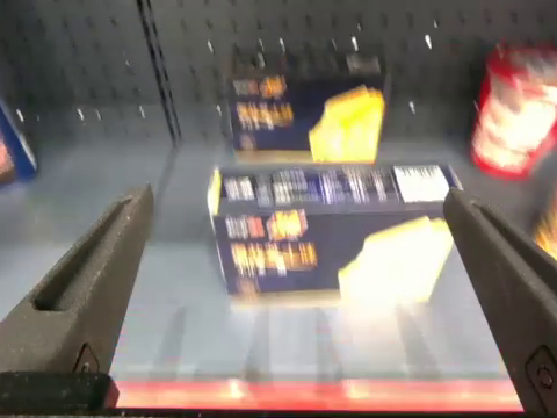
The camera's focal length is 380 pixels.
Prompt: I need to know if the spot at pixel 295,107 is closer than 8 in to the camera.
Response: No.

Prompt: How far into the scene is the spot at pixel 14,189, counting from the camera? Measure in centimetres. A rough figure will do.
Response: The spot at pixel 14,189 sits about 42 cm away.

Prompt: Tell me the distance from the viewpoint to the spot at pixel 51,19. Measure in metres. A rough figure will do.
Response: 0.39 m from the camera.

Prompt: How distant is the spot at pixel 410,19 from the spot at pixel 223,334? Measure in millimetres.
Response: Roughly 377 mm in a straight line.

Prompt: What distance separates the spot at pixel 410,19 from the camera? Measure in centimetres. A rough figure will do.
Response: The camera is 42 cm from the spot at pixel 410,19.

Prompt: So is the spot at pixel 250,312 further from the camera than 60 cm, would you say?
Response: No.

